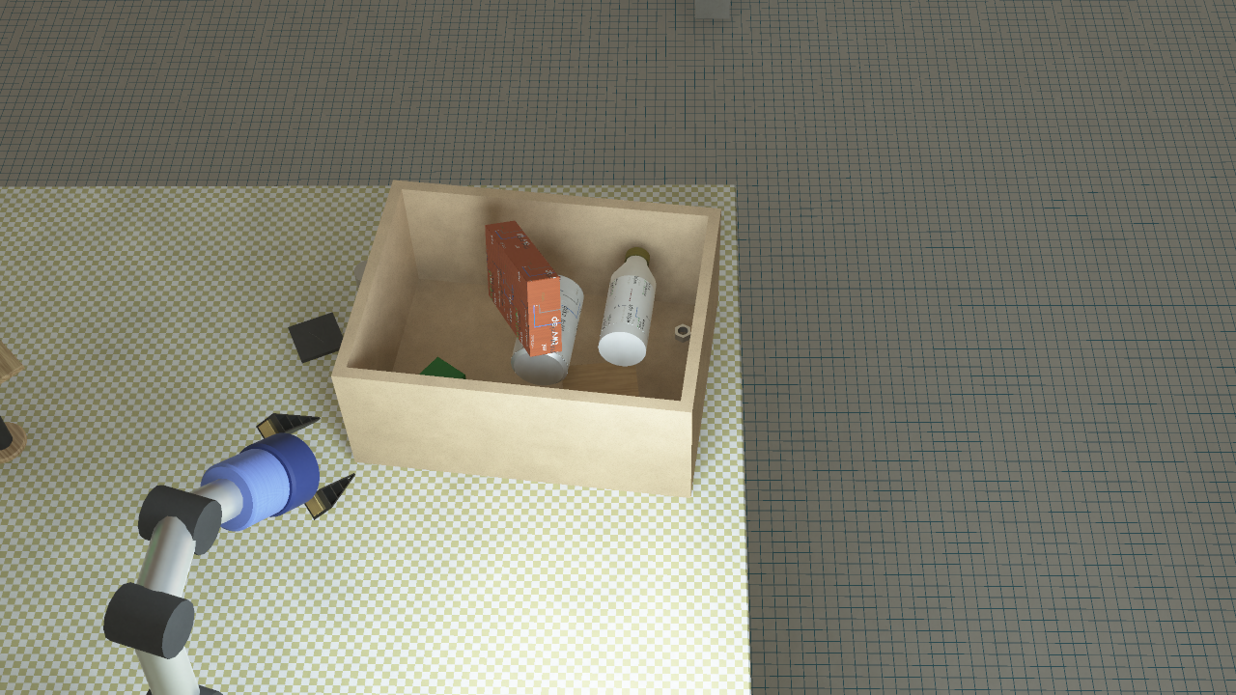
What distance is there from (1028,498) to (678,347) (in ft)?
2.785

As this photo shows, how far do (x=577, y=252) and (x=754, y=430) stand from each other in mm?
770

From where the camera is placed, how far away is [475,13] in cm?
333.1

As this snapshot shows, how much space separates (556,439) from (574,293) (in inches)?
7.14

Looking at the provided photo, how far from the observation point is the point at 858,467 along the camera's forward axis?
2619 millimetres

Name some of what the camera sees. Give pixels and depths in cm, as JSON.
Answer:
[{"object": "bottle", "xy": [629, 311], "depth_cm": 185.9}, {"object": "box", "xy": [523, 288], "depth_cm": 177.0}]

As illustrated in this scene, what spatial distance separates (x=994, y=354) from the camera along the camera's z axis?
108.35 inches

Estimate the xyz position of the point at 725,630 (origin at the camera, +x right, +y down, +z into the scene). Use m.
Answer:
(0.118, 0.309, 1.763)

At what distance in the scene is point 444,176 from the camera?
304.8cm

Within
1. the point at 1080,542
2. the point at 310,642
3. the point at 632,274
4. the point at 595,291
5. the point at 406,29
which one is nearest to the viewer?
the point at 310,642

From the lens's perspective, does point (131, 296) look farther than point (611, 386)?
Yes

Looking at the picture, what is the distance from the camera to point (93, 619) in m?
1.794

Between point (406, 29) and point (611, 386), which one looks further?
point (406, 29)

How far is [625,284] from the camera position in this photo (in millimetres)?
1892

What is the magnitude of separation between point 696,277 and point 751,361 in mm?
776

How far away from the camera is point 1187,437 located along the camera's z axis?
8.651 feet

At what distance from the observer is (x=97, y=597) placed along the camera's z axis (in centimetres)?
181.0

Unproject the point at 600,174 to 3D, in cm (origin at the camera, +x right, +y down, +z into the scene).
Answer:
(-3.4, -32.6, 304.0)
